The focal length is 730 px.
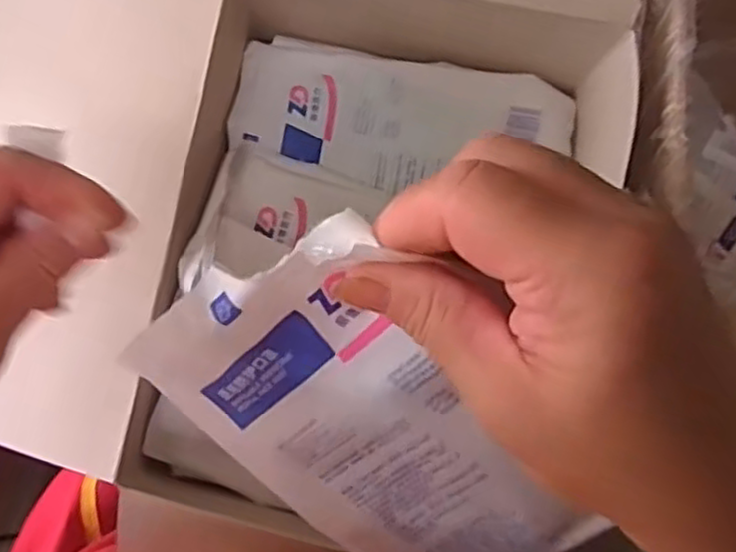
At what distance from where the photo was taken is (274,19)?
410mm

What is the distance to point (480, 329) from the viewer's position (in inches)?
7.99

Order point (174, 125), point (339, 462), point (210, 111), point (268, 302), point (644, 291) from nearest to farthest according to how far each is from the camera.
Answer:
1. point (644, 291)
2. point (268, 302)
3. point (339, 462)
4. point (174, 125)
5. point (210, 111)

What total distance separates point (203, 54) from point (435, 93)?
14.1 centimetres

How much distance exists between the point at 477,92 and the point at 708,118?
769 mm

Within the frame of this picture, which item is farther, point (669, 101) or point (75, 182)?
point (669, 101)

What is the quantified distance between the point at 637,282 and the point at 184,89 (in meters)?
0.242

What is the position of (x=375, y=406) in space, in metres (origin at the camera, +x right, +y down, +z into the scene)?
(0.002, 0.045, 0.253)

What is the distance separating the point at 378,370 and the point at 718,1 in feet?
3.157

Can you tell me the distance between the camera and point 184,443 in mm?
365

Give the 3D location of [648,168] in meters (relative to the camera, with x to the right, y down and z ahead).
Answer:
(0.214, -0.083, 0.597)

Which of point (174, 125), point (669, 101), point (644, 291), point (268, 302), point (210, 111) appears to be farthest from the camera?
point (669, 101)

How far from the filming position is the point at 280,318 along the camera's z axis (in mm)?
240

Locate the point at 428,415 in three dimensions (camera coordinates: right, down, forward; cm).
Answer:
(2.0, 4.8, 25.4)

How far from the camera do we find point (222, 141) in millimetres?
404

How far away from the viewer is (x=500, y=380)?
0.640 feet

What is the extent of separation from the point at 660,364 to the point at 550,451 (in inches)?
1.38

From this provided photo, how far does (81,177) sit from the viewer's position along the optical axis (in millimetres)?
242

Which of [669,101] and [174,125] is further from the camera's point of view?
[669,101]

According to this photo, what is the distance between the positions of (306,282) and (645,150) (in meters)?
0.453

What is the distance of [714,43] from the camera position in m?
1.086

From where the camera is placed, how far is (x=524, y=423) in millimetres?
193

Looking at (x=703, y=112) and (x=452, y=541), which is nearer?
(x=452, y=541)
